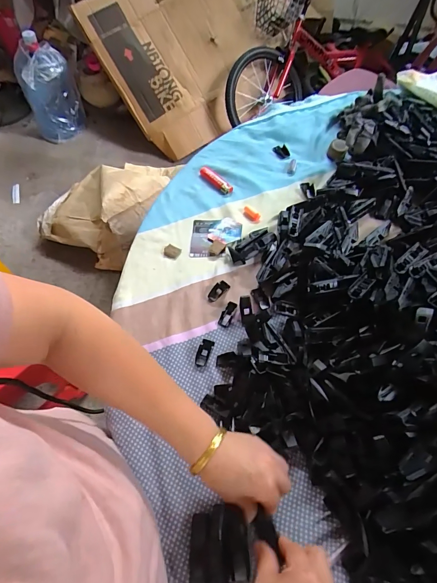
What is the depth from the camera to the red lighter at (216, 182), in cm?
66.9
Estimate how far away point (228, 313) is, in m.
0.52
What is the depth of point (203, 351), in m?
0.49
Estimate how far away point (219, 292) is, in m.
0.54
